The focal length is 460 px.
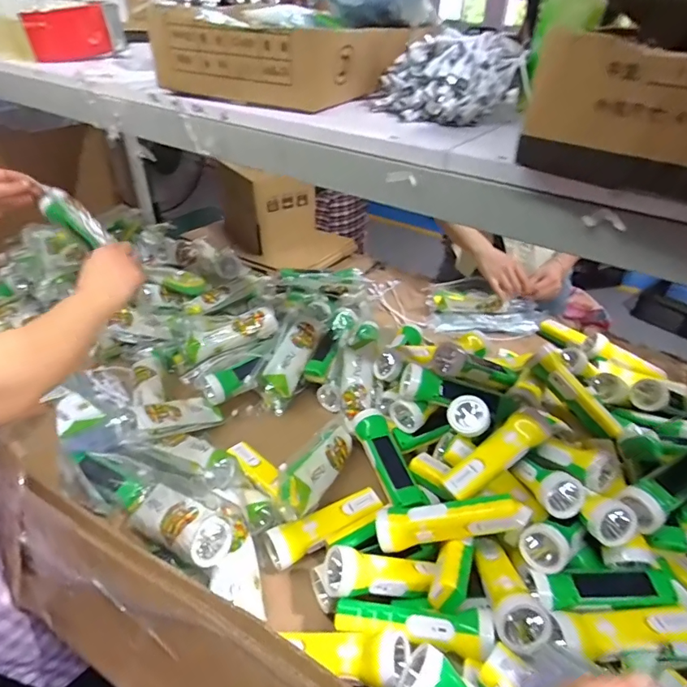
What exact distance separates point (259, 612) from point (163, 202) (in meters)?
1.448

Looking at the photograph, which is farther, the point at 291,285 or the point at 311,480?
the point at 291,285

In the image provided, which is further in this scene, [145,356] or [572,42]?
[145,356]

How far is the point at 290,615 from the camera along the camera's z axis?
1.874ft

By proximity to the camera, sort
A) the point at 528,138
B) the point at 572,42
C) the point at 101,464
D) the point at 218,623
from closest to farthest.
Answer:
1. the point at 572,42
2. the point at 528,138
3. the point at 218,623
4. the point at 101,464

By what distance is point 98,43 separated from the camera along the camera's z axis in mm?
745

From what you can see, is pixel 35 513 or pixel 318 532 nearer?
pixel 35 513

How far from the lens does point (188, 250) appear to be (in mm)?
995

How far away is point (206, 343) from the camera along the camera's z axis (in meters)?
0.834

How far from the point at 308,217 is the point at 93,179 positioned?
625 mm

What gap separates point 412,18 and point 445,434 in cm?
57.2

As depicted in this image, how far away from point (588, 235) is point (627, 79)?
105 mm

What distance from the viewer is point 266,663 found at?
1.307 ft

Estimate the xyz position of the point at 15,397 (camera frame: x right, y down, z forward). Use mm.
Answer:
(-324, 53, 457)

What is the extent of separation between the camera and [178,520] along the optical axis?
0.548 meters

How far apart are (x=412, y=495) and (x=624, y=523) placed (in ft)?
0.827

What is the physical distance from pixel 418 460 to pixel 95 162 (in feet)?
3.993

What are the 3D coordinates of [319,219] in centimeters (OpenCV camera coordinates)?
(-7.2, -37.2, 139.1)

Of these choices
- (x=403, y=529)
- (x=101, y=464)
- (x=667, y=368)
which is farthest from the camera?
(x=667, y=368)

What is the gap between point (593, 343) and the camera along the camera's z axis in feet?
3.067

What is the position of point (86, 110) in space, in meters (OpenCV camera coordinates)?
(-0.343, -0.310, 0.616)

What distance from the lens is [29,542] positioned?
0.530 meters

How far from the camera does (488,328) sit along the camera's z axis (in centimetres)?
107.5
